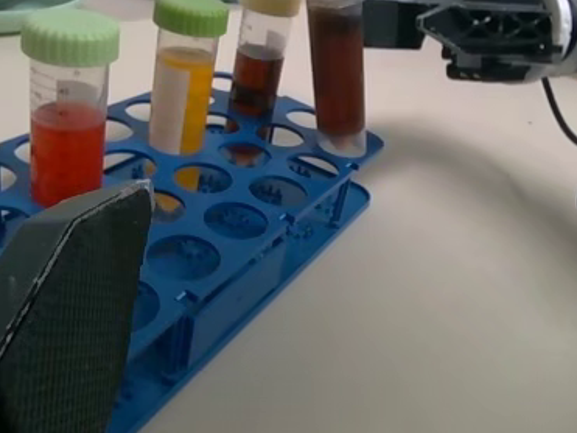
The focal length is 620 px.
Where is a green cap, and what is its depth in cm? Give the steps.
Position in the image: (73, 38)
Edges: (20, 38), (118, 38)
Apparent size = 118 - 20 = 98 px
True size: about 3.4 cm
Depth = focal length * true size / apparent size = 620 * 3.4 / 98 = 21.5 cm
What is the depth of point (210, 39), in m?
0.281
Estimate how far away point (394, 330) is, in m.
0.276
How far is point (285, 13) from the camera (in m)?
0.334
